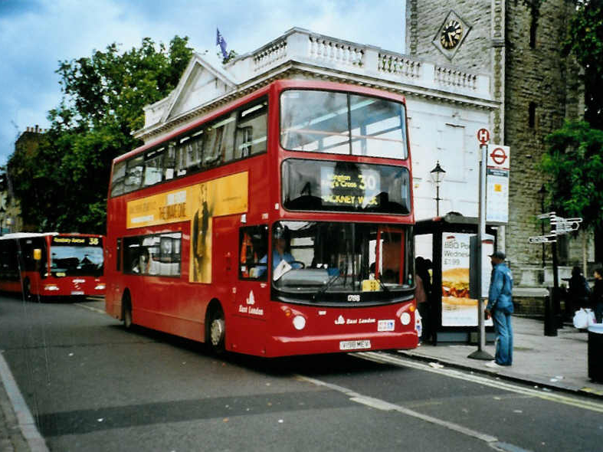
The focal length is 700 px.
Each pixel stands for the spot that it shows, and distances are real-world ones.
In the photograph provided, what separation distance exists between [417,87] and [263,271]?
18763mm

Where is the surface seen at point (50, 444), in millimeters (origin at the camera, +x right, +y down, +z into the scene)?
(-2123, 1848, 5915)

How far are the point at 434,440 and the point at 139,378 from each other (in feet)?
15.4

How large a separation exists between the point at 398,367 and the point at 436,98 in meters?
18.9

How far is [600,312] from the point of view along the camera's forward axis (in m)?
14.5

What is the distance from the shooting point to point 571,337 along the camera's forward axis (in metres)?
15.3

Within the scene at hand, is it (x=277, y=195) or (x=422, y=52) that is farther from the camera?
(x=422, y=52)

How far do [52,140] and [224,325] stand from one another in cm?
2973

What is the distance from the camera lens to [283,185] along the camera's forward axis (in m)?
9.43

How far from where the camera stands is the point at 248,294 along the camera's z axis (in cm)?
1010

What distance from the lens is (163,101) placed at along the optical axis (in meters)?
36.5

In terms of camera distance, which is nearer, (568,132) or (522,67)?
(568,132)

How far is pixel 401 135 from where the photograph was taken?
10.4m

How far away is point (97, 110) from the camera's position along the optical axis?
1624 inches

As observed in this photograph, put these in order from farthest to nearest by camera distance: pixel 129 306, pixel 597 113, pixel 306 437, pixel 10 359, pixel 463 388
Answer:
pixel 597 113
pixel 129 306
pixel 10 359
pixel 463 388
pixel 306 437

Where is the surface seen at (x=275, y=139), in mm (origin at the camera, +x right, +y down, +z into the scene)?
(-357, -1182, 9560)

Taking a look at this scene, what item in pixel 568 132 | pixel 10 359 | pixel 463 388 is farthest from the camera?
pixel 568 132

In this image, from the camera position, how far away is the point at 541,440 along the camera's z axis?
6.00 metres

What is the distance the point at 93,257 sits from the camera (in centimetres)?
2811

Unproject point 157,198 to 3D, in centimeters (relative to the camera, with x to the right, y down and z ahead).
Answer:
(-286, -54, 1390)

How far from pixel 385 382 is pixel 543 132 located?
2775 cm

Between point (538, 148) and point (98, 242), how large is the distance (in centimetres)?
2084

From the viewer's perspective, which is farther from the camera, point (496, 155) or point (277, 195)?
point (496, 155)
